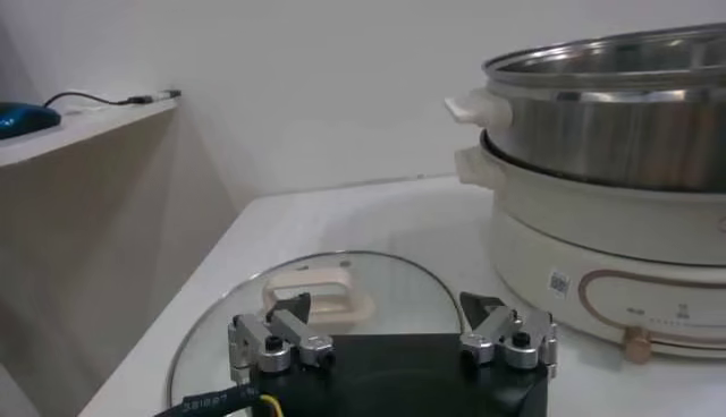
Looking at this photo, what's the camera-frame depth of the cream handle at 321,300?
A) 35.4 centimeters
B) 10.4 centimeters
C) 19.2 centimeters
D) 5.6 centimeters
A) 35.4 centimeters

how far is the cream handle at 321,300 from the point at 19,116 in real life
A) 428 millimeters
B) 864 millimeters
A) 428 millimeters

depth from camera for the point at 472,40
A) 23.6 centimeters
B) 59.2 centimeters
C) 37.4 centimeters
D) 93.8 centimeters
B) 59.2 centimeters

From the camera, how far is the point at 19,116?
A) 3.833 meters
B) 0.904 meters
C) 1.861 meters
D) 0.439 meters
D) 0.439 meters

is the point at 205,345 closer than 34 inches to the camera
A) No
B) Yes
B) Yes

